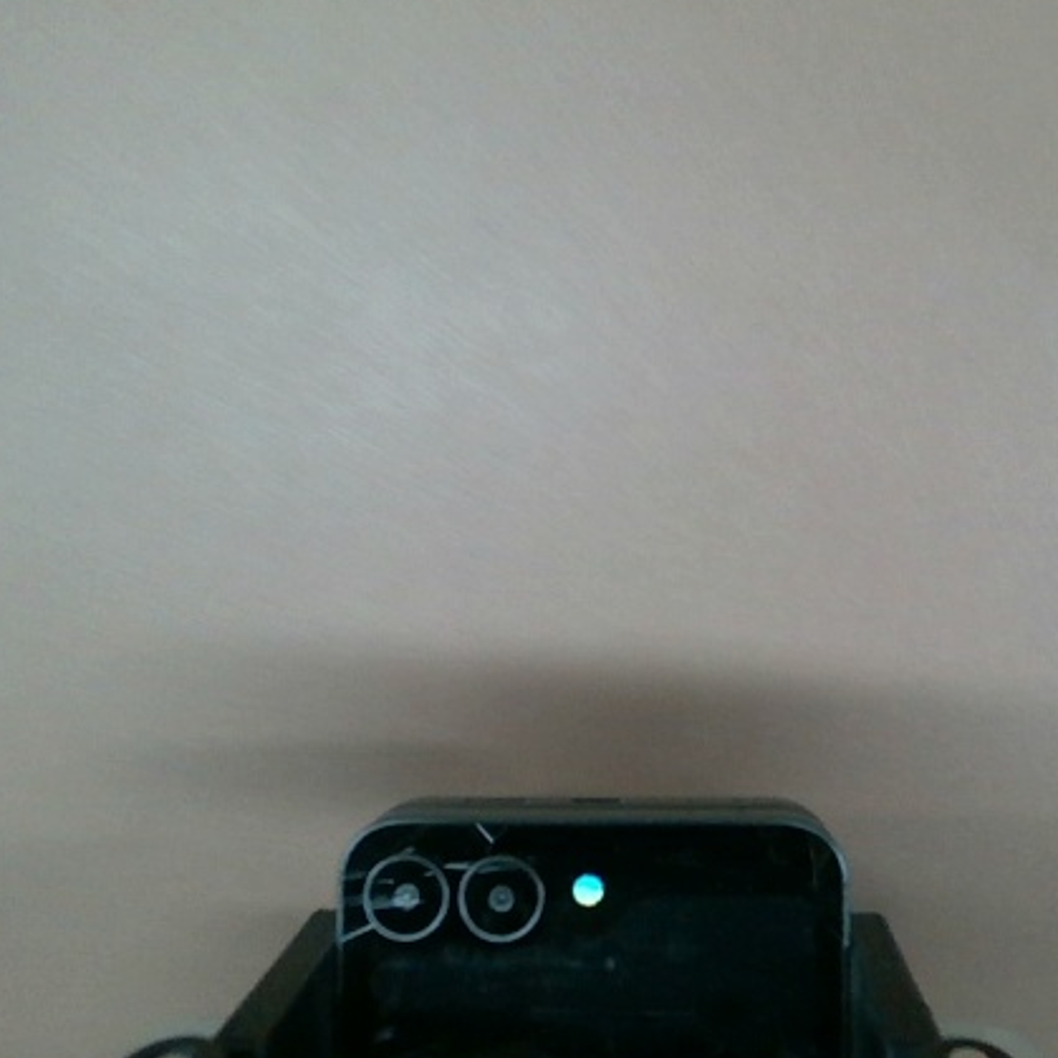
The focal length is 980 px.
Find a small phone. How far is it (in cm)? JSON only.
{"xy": [592, 986], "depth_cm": 13.0}
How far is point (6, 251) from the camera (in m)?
0.191
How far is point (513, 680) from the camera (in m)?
0.209
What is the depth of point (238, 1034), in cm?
11.8
